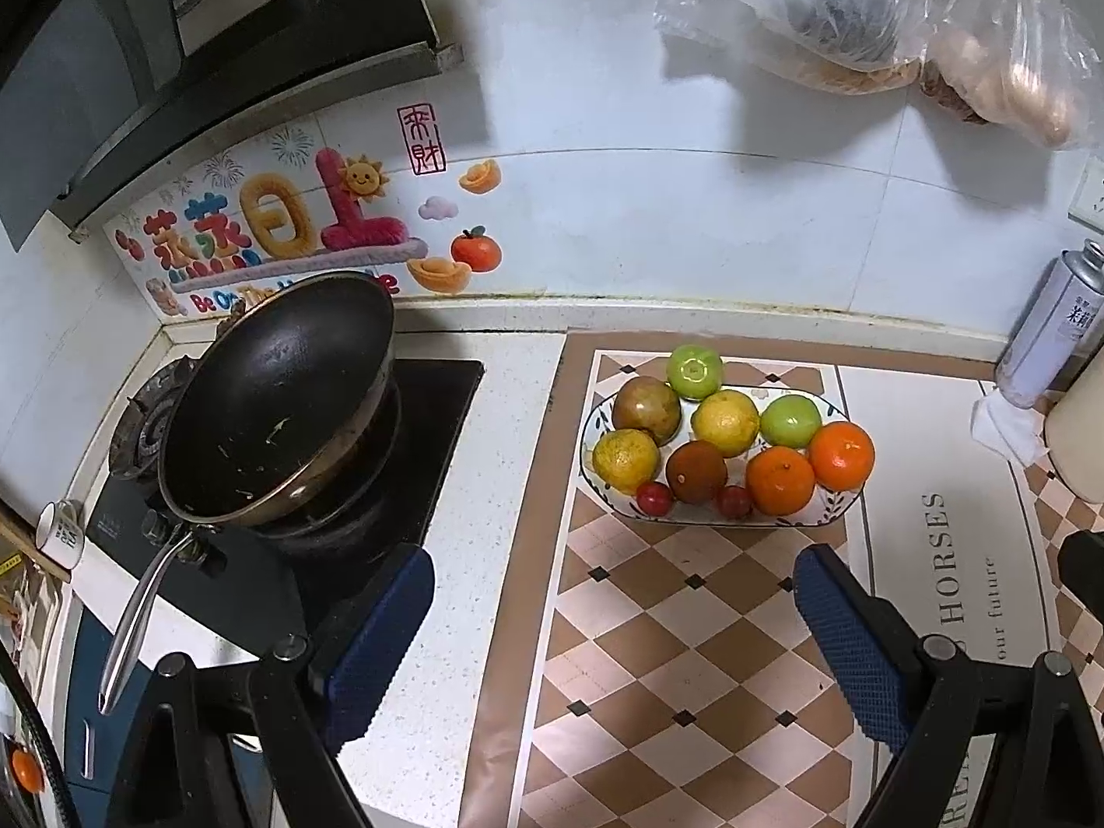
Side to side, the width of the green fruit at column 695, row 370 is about 5.3 centimetres.
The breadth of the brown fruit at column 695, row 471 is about 5.2 centimetres.
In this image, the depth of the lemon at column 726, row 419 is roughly 42.3 centimetres.
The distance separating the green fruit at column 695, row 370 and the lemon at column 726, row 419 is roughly 5.4 centimetres.
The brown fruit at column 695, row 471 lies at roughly 39.7 centimetres from the camera.
